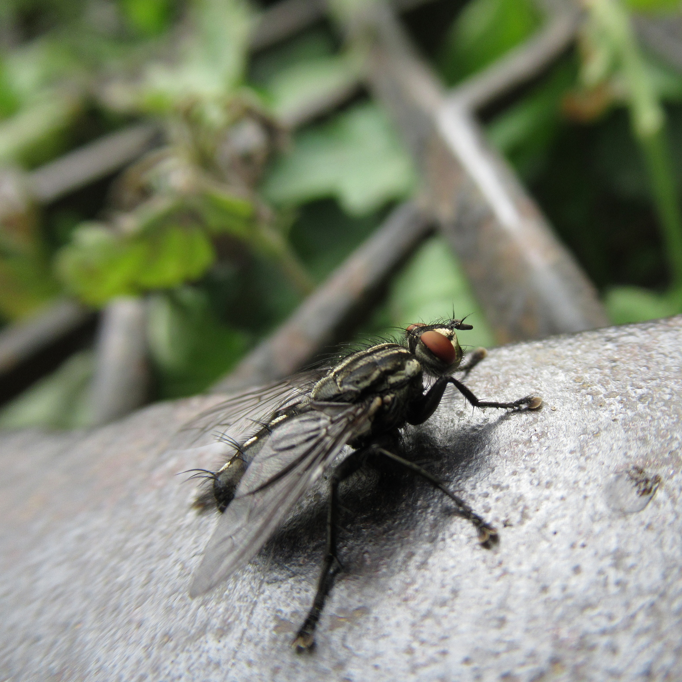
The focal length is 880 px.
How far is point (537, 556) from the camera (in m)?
0.04
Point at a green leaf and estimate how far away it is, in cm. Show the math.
Position in the image: (132, 260)
Edges: (57, 269), (214, 251)
Apparent size = sqrt((214 - 57)^2 + (269 - 251)^2) = 158 px
Real size ≈ 1.4 cm
Distance = focal length * real size / apparent size = 880 * 1.4 / 158 = 7.8 cm
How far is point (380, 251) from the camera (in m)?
0.08
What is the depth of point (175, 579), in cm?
4.7
